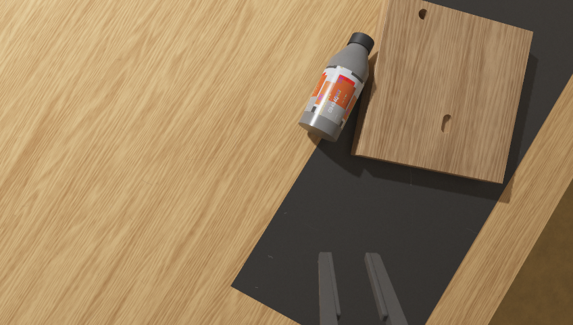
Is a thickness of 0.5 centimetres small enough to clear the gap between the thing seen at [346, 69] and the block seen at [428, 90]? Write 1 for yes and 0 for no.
1

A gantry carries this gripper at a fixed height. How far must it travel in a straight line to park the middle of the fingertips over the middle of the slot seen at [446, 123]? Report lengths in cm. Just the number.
21.7

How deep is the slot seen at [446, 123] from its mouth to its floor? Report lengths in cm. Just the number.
0.7

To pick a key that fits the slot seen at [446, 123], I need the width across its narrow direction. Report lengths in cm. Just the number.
1.3

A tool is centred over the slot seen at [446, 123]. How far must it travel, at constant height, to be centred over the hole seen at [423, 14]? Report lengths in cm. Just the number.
14.0

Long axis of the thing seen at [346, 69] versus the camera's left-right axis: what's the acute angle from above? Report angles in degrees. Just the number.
63

